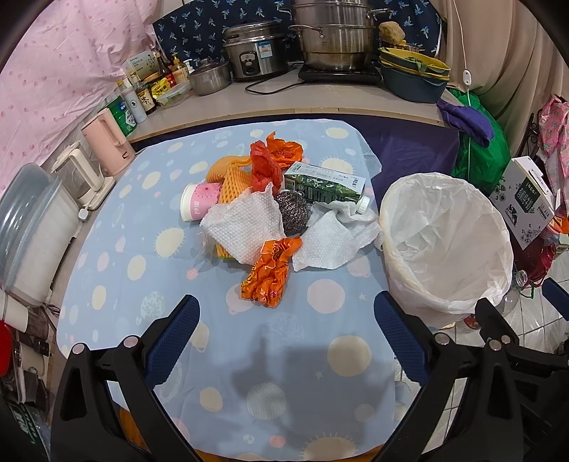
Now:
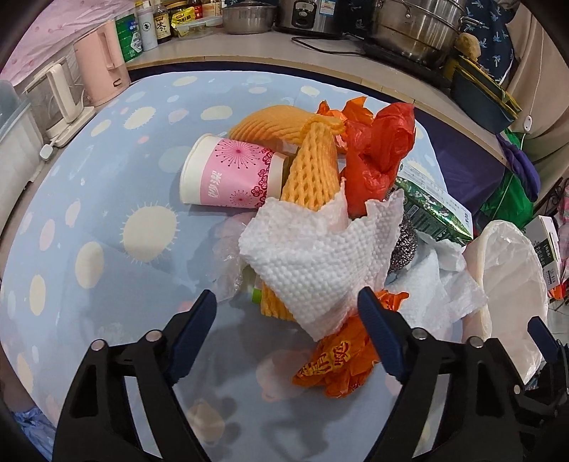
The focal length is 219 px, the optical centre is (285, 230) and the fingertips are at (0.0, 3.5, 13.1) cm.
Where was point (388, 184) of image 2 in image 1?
[267, 181]
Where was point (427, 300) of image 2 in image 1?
[335, 244]
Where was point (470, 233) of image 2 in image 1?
[357, 191]
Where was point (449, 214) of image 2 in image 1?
[334, 184]
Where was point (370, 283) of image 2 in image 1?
[275, 235]
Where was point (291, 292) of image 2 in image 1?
[220, 237]
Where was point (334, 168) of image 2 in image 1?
[242, 184]
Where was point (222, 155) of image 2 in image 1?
[198, 192]
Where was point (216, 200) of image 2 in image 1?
[199, 215]
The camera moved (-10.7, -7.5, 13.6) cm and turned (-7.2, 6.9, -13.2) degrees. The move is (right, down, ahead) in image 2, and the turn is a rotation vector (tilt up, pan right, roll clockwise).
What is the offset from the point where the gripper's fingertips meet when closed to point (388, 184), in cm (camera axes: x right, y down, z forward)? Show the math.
In image 1: (267, 181)
Lens distortion: too large to triangulate
Depth ~ 13.7 cm
Right of the camera ~ 7.1 cm
Down from the camera ~ -3.2 cm
Offset = (right, down, depth) - fingertips = (7.1, -3.2, 13.7) - (0.0, 3.5, 13.1) = (7.1, -6.7, 0.6) cm
Between the fingers? no
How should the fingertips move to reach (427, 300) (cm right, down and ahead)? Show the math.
In image 1: (335, 244)
Lens distortion: too large to triangulate
Depth ~ 17.5 cm
Right of the camera ~ 14.1 cm
Down from the camera ~ 6.9 cm
Offset = (right, down, depth) - fingertips = (14.1, 6.9, 17.5) - (0.0, 3.5, 13.1) = (14.1, 3.4, 4.4) cm
Between the fingers? no
